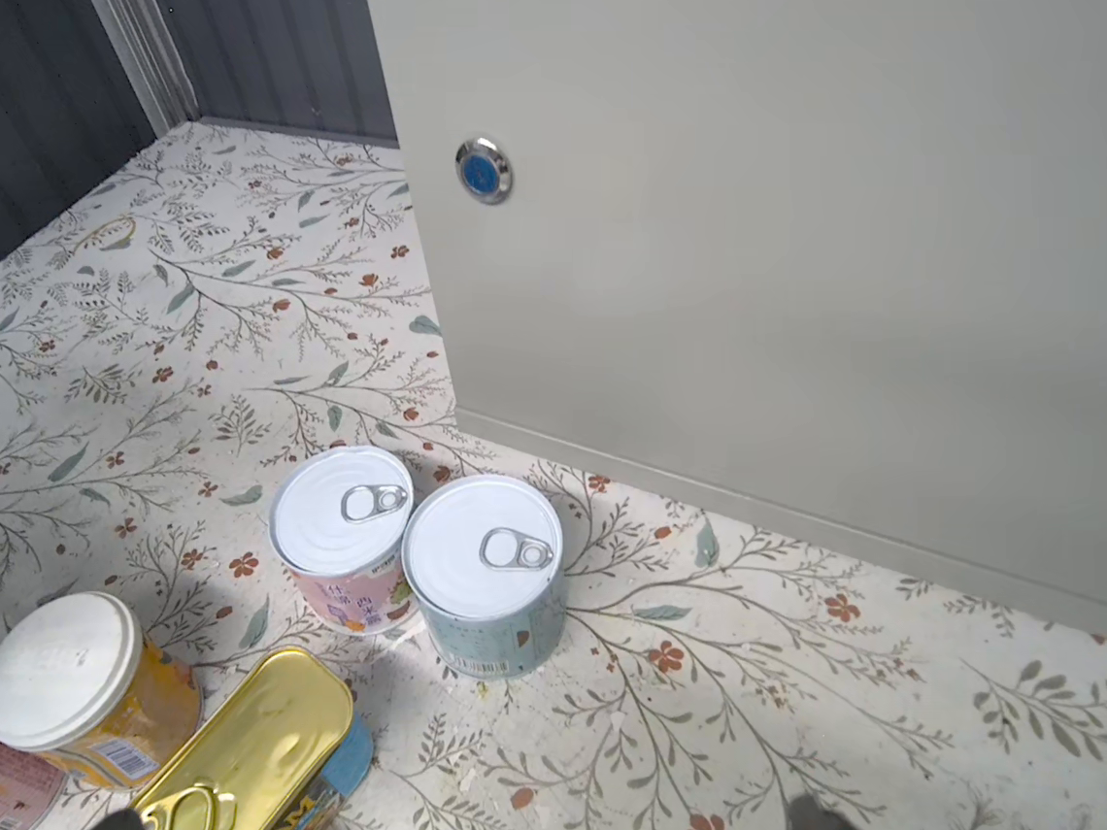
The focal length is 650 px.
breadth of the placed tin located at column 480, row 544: 67 mm
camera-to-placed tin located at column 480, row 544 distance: 304 mm
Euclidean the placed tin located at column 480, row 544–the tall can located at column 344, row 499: 76 mm
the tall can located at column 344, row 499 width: 65 mm
